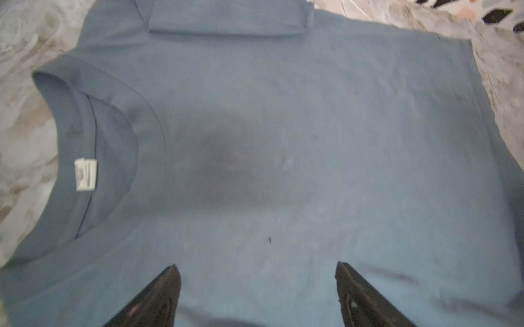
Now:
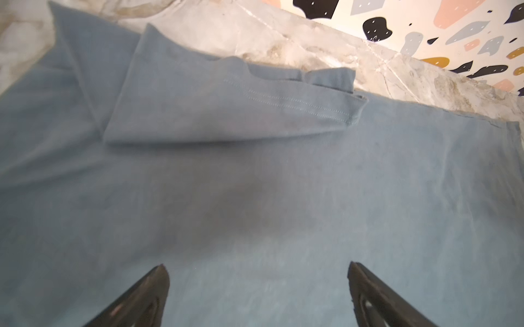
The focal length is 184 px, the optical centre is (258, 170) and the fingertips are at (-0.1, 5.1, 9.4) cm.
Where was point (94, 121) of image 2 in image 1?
[142, 17]
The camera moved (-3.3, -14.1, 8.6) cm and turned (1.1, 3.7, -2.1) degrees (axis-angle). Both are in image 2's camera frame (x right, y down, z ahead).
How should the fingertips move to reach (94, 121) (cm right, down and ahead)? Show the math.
Match in image 1: (142, 17)
Lens distortion: small, but non-square pixels can throw off triangulation
Estimated depth ≈ 12.8 cm
Right of the camera ≈ -11.5 cm
Down from the camera ≈ -3.2 cm
From the fingertips = (right, down, depth) - fingertips = (-11.5, -3.2, 12.8) - (-0.1, 5.1, 9.4) = (-11.4, -8.3, 3.4) cm
Is that point where the fingertips would close? no
